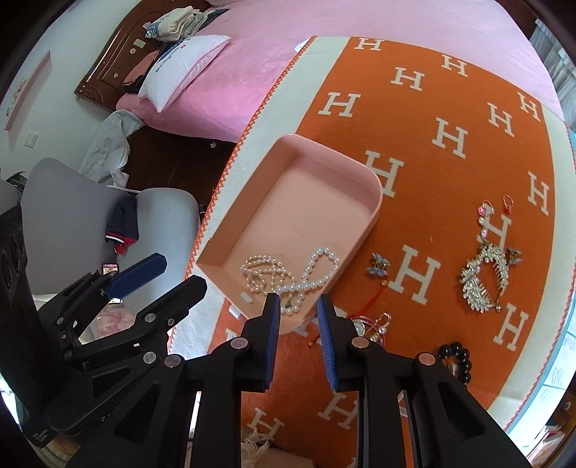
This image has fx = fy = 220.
3D dist the spot at (381, 366) to the spot at (287, 319)	17.1 centimeters.
3D dist the spot at (306, 199) to the spot at (475, 169)	20.7 centimeters.
3D dist the spot at (261, 151) to the spot at (343, 231)	15.3 centimeters.
the spot at (287, 319) depth from viewpoint	22.6 centimeters.
closest between the spot at (261, 151) and the spot at (475, 212)	The spot at (475, 212).
